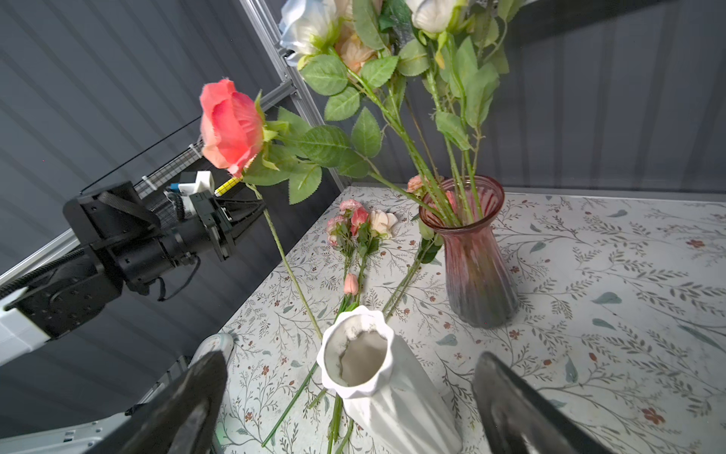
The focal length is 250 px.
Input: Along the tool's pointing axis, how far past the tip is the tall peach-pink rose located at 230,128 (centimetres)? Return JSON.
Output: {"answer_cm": 16.7}
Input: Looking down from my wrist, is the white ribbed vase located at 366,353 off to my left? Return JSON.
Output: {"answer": false}
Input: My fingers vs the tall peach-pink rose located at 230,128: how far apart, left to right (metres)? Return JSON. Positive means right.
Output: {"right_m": -0.099}
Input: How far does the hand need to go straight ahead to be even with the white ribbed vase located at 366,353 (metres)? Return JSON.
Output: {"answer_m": 0.103}
